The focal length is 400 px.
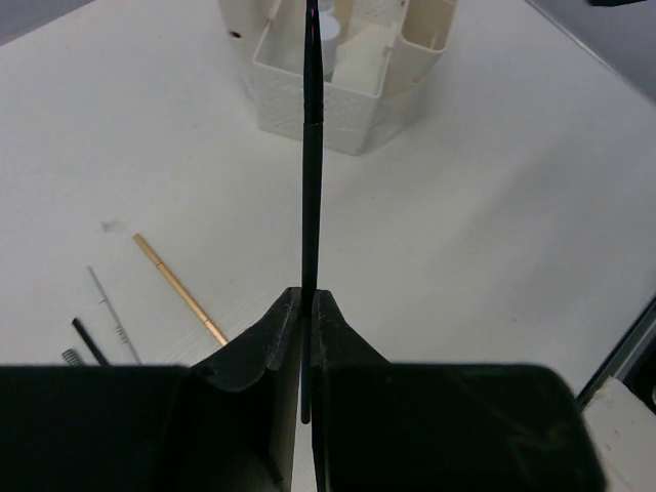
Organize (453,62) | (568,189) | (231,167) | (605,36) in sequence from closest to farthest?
(231,167) → (568,189) → (453,62) → (605,36)

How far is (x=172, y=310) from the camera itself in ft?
1.236

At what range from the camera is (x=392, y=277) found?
41.1cm

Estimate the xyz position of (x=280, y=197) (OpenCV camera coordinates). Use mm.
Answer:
(-46, -58, 425)

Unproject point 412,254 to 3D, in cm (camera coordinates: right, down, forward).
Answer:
(9.3, 0.2, 42.1)

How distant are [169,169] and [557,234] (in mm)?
431

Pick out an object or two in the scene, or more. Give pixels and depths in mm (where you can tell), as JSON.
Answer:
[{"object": "white compartment box", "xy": [338, 103], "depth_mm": 376}, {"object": "thin black pencil", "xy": [313, 174]}]

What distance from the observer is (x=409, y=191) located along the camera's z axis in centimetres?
44.4

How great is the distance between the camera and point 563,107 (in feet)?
1.662

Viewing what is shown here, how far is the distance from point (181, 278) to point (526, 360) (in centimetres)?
35.1

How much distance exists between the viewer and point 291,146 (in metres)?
0.446

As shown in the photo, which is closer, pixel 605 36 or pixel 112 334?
pixel 112 334

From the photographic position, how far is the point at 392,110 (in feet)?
1.318

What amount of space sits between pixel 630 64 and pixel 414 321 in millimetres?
501

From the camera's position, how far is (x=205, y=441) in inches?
1.89

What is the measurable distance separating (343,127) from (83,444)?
1.329ft

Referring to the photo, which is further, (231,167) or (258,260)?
(231,167)

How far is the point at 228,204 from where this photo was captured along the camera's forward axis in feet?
1.364
